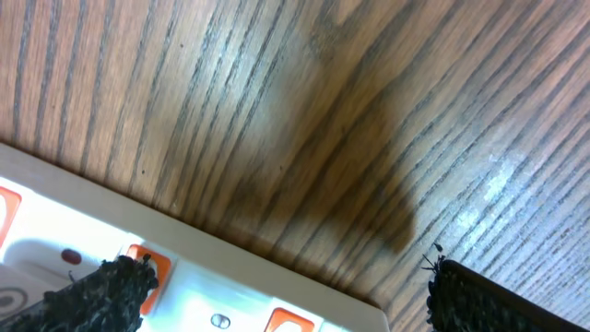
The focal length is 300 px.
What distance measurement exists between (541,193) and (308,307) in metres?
0.088

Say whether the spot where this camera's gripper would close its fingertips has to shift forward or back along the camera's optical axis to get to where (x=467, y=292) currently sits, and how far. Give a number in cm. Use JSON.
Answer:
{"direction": "back", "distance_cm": 1.7}

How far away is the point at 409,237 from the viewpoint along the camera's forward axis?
11.0 cm

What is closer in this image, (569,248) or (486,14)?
(486,14)

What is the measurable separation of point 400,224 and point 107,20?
12.1 cm

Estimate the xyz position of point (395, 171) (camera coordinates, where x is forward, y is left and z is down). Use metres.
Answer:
(0.102, -0.035, 0.002)

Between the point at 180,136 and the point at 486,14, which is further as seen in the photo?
the point at 180,136

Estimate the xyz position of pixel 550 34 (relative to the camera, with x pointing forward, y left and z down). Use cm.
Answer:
(8.3, -7.2, -3.7)

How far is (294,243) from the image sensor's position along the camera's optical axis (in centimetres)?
11.7

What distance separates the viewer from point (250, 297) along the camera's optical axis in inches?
4.02

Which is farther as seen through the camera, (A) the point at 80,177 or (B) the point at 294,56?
(A) the point at 80,177

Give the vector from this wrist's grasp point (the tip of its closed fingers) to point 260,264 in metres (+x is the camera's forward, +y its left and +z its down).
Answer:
(0.020, 0.012, 0.003)

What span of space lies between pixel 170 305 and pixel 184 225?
29 mm

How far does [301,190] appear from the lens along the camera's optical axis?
0.109m

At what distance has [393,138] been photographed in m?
0.099

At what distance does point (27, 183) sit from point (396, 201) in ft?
0.422

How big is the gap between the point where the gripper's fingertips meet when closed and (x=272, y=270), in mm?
21

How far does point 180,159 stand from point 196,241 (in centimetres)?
3.1

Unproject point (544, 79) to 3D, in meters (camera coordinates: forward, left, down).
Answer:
(0.087, -0.074, -0.025)

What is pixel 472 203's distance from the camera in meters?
0.103

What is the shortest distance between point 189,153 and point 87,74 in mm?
44

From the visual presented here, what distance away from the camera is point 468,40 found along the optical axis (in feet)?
0.282

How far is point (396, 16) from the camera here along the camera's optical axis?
0.086 meters

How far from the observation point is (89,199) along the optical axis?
4.24 inches

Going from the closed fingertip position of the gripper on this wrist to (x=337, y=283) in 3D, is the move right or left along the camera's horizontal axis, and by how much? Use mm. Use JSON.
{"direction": "right", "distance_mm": 19}
